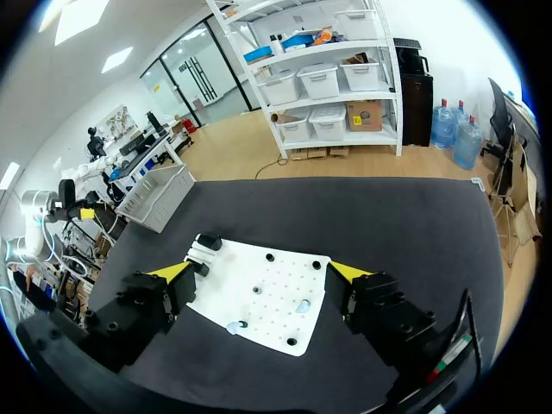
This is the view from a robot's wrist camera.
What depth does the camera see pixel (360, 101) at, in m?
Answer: 1.184 m.
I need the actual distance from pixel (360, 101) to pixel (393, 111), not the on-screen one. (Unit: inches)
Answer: 20.0 in.
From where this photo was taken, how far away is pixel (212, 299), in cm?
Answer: 27.9 cm.
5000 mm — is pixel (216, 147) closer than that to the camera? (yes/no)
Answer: Yes.
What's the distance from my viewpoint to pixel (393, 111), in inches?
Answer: 51.4 in.
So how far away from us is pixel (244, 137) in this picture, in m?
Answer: 2.597 m.
